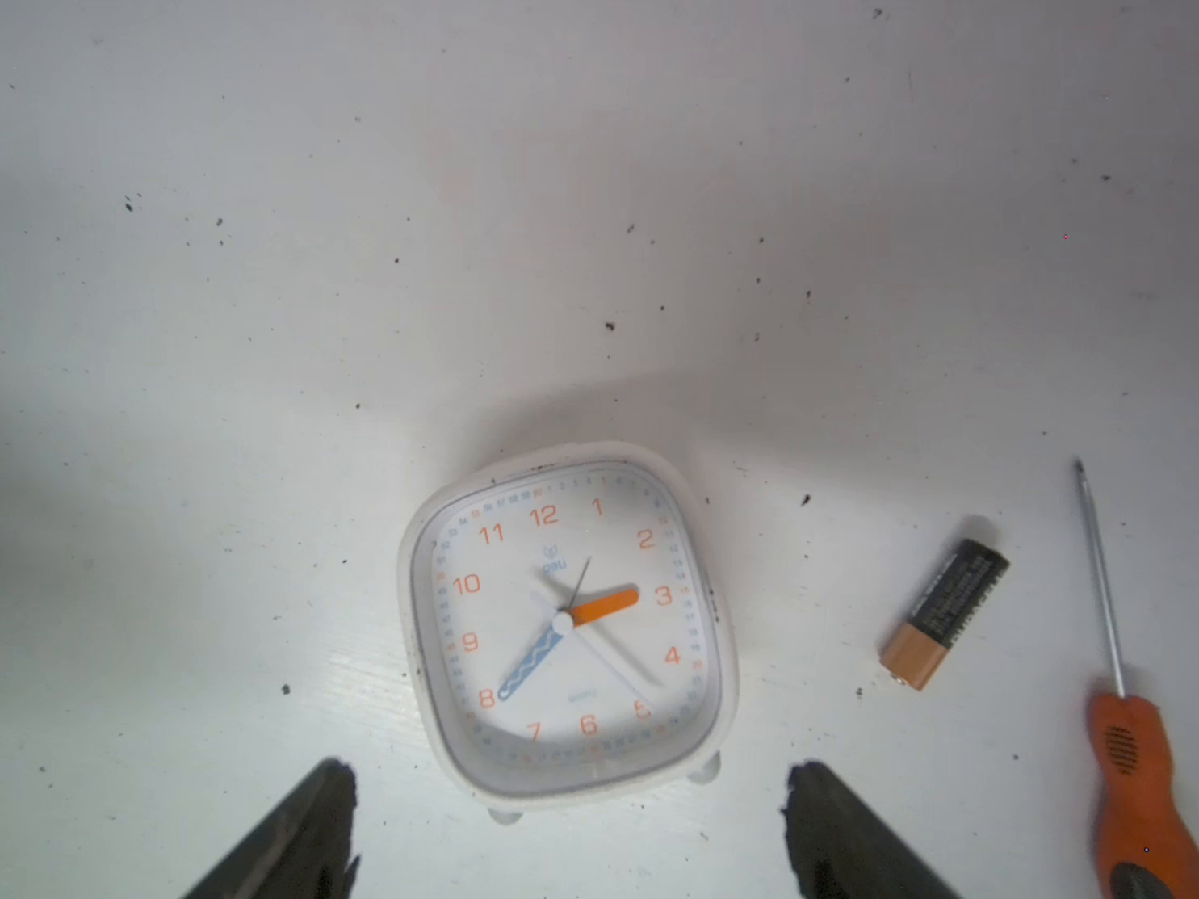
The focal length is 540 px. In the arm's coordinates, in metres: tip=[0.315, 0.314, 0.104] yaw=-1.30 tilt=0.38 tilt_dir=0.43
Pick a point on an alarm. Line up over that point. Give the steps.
Alarm: pixel (568, 625)
Going straight down, the gripper lands at: (577, 651)
Gap right in the image ≈ -0.002 m
Gap up in the image ≈ 0.007 m
Image right, in the arm's axes = (cos(yaw), sin(yaw)) = (cos(-1.30), sin(-1.30)) = (0.267, -0.964)
Image up, in the arm's axes = (-sin(yaw), cos(yaw)) = (0.964, 0.267)
Move = gap right × image right + gap up × image up = -0.002 × (0.267, -0.964) + 0.007 × (0.964, 0.267) = (0.006, 0.004) m
New position = tip + move = (0.315, 0.314) + (0.006, 0.004) = (0.321, 0.318) m
Length of the move = √(0.006² + 0.004²) = 0.007 m
Lined up before moving (within 0.02 m)? 0.007 < 0.02, so yes
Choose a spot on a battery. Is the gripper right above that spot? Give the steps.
Battery: pixel (945, 615)
Going straight down, the gripper lands at: (577, 651)
Gap right in the image ≈ 0.115 m
Gap up in the image ≈ 0.004 m
Image right, in the arm's axes = (cos(yaw), sin(yaw)) = (cos(-1.30), sin(-1.30)) = (0.267, -0.964)
Image up, in the arm's axes = (-sin(yaw), cos(yaw)) = (0.964, 0.267)
Move = gap right × image right + gap up × image up = 0.115 × (0.267, -0.964) + 0.004 × (0.964, 0.267) = (0.035, -0.110) m
New position = tip + move = (0.315, 0.314) + (0.035, -0.110) = (0.350, 0.204) m
Length of the move = √(0.035² + (-0.110)²) = 0.115 m
Lined up (within 0.02 m)? 0.115 ≥ 0.02, so no
